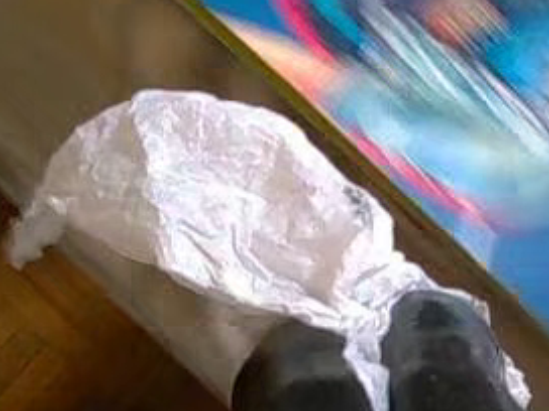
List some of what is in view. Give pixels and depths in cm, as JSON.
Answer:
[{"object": "crumpled white tissue", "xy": [218, 204], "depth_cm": 10.0}]

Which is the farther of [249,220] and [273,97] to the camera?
[273,97]

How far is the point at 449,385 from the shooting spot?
0.228 feet

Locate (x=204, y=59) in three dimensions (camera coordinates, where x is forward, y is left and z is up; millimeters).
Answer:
(218, 18, 37)

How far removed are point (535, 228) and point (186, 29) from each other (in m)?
0.103

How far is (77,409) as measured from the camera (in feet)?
2.342

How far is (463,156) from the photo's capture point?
20.3cm

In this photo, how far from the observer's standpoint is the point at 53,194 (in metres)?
0.107

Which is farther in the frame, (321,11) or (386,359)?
(321,11)

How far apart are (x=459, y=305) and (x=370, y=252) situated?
13mm

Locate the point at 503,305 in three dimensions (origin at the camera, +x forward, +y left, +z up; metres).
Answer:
(0.207, -0.060, -0.026)

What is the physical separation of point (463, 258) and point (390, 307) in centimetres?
11.6

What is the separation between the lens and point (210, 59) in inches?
8.56

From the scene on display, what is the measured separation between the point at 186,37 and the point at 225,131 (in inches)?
4.59

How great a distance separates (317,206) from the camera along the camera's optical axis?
0.102 metres

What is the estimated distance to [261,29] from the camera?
0.208m

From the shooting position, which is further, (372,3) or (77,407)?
(77,407)

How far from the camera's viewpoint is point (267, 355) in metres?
0.083
